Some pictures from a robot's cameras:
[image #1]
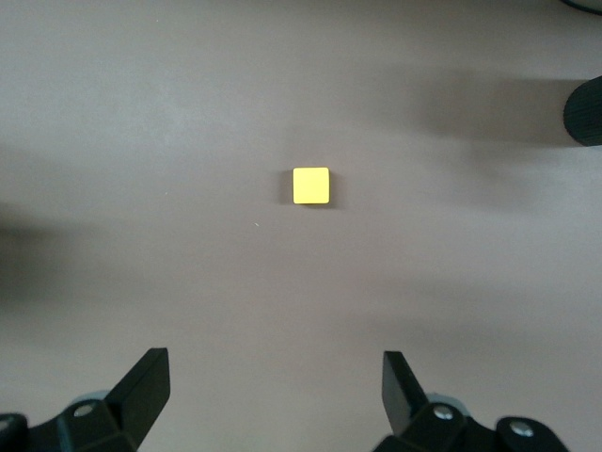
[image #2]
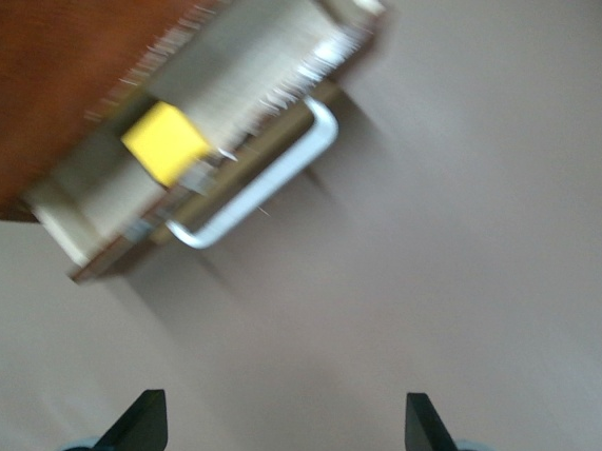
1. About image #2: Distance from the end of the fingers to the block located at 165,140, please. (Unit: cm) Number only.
25.6
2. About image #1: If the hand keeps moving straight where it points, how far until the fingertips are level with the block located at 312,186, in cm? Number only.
35.7
